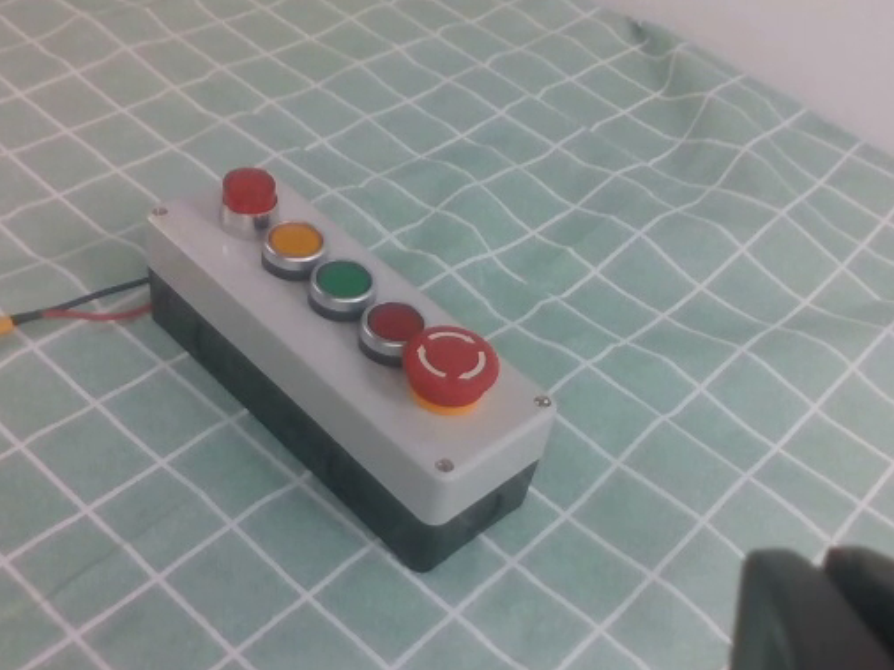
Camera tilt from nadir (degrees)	48
